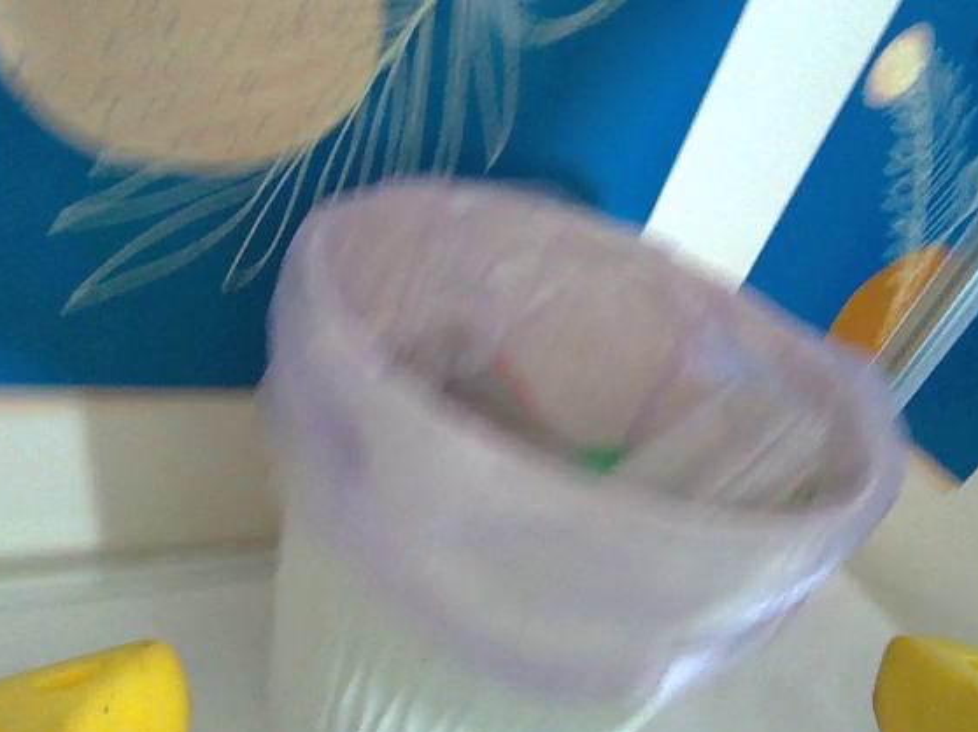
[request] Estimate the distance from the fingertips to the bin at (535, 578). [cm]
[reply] The distance separating the bin at (535, 578) from the fingertips is 11.6 centimetres.
